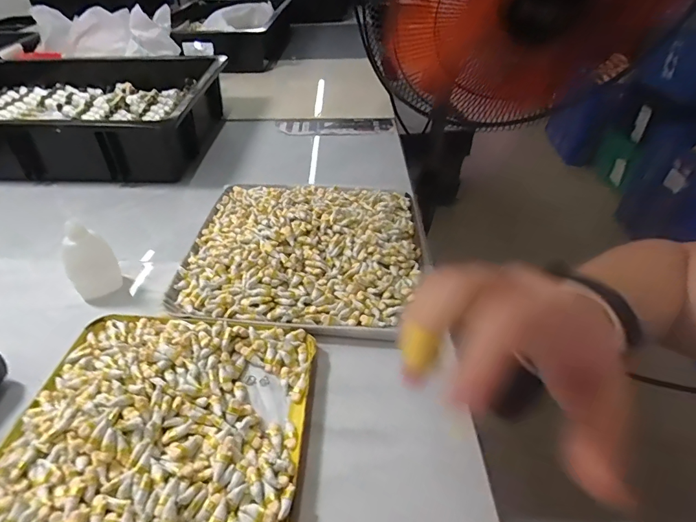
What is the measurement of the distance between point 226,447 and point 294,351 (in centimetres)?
9.4

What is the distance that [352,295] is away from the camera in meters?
0.38

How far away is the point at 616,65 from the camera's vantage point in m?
1.67

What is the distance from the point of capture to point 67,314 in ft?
1.19

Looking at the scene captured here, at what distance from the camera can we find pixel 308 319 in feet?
1.16

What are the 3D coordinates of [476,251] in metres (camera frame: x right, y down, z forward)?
(0.674, -0.050, 2.284)

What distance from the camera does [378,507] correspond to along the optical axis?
0.26 m

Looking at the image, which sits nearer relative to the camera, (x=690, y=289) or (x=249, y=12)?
(x=690, y=289)

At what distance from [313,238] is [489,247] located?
2.03 metres

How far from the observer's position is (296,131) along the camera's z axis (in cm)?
68.3

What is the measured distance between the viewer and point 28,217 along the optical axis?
468 millimetres

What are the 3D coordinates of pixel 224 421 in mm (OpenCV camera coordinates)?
(-86, 112, 278)

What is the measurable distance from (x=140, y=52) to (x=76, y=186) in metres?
0.32

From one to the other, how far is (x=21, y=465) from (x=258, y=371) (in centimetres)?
16.2

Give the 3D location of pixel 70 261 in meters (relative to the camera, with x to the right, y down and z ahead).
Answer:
(-0.255, 0.001, 0.353)

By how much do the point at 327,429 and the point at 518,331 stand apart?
0.566 ft

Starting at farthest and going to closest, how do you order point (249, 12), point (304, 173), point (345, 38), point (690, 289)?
point (345, 38)
point (249, 12)
point (304, 173)
point (690, 289)

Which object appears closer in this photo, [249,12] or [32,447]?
[32,447]

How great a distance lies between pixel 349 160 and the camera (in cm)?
65.2

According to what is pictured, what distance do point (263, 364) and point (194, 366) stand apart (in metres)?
0.05

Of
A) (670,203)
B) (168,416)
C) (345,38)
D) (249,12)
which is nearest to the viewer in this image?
(168,416)

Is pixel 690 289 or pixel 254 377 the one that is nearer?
pixel 254 377

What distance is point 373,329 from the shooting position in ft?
1.15
